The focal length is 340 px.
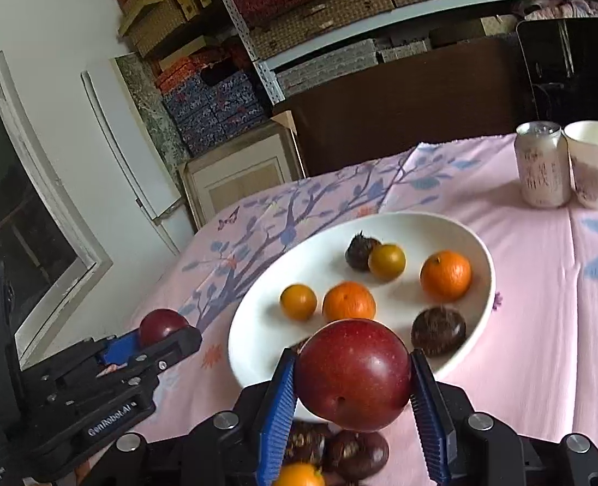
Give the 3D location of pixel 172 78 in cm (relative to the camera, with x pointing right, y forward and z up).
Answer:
(-65.4, 144.8, 81.4)

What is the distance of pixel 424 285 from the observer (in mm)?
266

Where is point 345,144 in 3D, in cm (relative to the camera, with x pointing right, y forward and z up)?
(16.2, 120.4, 36.8)

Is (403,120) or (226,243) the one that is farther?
(403,120)

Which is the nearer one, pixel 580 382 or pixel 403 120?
pixel 580 382

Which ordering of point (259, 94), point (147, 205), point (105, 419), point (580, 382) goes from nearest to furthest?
point (105, 419) → point (580, 382) → point (259, 94) → point (147, 205)

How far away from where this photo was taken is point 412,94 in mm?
1006

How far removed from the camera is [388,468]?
0.180 metres

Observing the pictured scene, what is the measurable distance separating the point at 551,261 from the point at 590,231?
0.064 meters

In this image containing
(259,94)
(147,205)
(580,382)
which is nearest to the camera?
(580,382)

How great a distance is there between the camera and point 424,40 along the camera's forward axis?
97.3 centimetres

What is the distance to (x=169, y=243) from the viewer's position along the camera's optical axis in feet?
5.084

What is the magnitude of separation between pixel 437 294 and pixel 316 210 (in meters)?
0.325

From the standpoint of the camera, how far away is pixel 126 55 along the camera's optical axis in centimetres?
132.6

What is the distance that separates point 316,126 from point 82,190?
1.004 m

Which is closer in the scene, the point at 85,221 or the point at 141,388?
the point at 141,388

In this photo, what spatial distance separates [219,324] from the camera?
416 mm

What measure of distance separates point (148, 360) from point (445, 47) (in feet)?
3.698

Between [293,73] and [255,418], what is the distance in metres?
1.317

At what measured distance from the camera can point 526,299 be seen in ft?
0.758

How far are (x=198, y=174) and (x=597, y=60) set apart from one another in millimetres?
1616

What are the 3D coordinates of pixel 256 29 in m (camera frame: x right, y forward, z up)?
(-0.194, 1.085, 0.806)

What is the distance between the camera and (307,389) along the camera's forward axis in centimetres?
10.0
